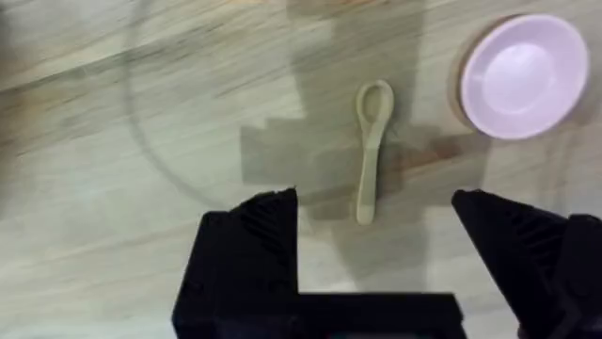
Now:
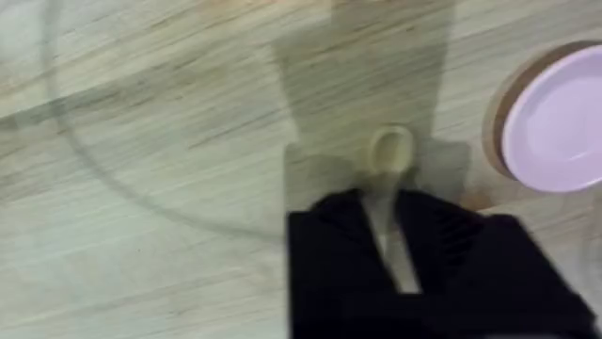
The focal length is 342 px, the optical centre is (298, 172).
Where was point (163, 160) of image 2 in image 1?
[193, 107]
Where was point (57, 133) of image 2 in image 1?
[113, 82]
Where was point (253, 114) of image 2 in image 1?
[265, 69]
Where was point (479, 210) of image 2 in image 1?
[447, 158]
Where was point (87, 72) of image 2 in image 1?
[142, 33]
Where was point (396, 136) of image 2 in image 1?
[379, 89]
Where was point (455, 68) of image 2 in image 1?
[422, 34]
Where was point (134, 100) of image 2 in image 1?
[174, 56]
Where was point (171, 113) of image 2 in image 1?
[202, 67]
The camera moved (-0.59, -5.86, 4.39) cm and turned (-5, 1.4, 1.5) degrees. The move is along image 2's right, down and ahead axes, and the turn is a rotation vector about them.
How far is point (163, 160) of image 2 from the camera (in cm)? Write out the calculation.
Same point in image 1: (193, 107)
Lens distortion: small
With the camera's turn undone = (193, 107) rotated by (5, -1.4, -1.5) degrees = (179, 78)
Parallax in y = 78 - 160 = -82 px
Pixels from centre = 78 - 172 = -94 px
Depth = (focal length * move down - pixels from centre * move ahead) / parallax = (342 * (-5.86) - (-94) * 4.39) / (-82) = (-2004.12 - (-412.66)) / (-82) = -1591.46 / (-82) = 19.4 cm
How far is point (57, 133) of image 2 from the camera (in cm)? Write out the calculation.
Same point in image 1: (113, 82)
Lens distortion: small
With the camera's turn undone = (113, 82) rotated by (5, -1.4, -1.5) degrees = (94, 53)
Parallax in y = 53 - 133 = -80 px
Pixels from centre = 53 - 172 = -119 px
Depth = (focal length * move down - pixels from centre * move ahead) / parallax = (342 * (-5.86) - (-119) * 4.39) / (-80) = (-2004.12 - (-522.41)) / (-80) = -1481.71 / (-80) = 18.5 cm
